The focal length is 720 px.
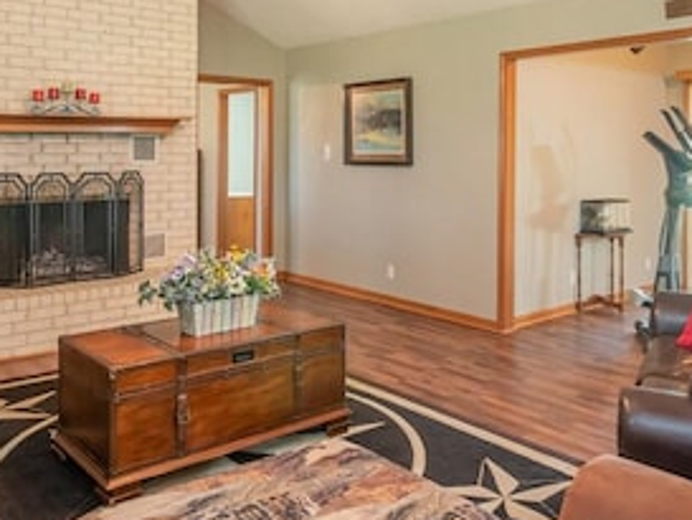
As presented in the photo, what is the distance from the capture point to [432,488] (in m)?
2.12

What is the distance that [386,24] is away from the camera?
5963mm

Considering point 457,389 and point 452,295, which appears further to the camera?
point 452,295

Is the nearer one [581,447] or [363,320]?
[581,447]

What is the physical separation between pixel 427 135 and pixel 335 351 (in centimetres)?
295

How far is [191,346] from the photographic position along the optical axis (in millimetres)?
3025

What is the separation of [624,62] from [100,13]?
14.6ft

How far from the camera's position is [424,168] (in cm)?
597

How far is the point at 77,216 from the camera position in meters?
5.10

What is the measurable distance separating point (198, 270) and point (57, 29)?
2788 millimetres

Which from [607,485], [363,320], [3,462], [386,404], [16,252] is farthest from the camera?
[363,320]

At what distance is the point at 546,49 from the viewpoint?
15.9 feet

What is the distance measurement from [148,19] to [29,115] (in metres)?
1.19

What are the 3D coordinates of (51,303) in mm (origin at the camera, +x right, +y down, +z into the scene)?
(-1905, 250, 4790)

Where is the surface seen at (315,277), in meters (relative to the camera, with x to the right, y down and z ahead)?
(-0.30, 0.13, 7.24)

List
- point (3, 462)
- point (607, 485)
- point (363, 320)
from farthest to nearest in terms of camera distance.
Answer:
point (363, 320) → point (3, 462) → point (607, 485)

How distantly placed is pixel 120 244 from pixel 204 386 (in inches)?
103

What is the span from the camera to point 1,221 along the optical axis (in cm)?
480

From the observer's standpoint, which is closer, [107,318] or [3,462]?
[3,462]

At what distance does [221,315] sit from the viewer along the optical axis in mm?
3170

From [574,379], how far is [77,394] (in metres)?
2.81

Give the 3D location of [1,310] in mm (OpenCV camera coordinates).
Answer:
(-2154, 288, 4627)

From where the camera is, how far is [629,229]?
241 inches
